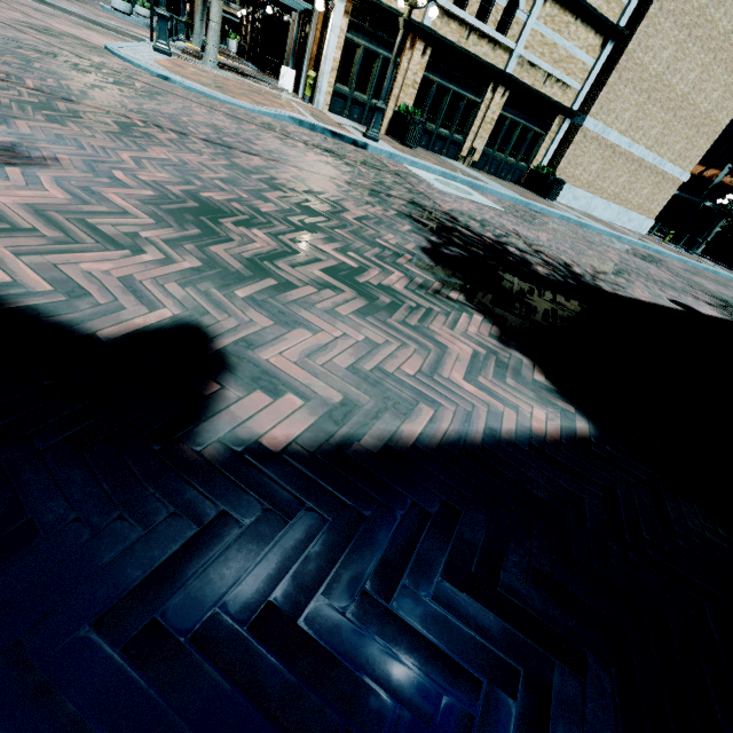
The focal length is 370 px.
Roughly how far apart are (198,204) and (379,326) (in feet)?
5.74

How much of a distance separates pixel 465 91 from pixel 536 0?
11.0ft

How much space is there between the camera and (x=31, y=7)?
902cm

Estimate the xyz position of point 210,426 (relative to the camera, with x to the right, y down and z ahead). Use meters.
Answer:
(-0.53, 0.20, 1.24)

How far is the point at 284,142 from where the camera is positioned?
6.09 meters

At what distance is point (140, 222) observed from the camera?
7.25 ft

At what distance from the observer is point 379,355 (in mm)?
1933

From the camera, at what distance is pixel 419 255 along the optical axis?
359 centimetres

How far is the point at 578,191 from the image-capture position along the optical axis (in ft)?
62.6

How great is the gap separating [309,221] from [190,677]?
319cm

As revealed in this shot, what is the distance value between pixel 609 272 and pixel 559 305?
4.09m

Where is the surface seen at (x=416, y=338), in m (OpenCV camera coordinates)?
(0.30, -0.17, 2.22)

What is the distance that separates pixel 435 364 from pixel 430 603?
1247mm

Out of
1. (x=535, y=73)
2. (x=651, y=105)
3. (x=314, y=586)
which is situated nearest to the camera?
(x=314, y=586)

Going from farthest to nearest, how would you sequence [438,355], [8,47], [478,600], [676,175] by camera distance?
[676,175]
[8,47]
[438,355]
[478,600]

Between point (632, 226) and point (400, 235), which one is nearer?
point (400, 235)

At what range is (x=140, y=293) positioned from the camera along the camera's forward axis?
5.51 ft

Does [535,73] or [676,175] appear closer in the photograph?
[535,73]

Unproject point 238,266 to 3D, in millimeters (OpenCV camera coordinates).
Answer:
(-763, -599, 2189)

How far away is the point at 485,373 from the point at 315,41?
17465mm

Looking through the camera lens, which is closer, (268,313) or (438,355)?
(268,313)

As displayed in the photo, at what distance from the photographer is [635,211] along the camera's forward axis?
2133cm

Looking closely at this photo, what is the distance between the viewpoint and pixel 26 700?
0.66 m
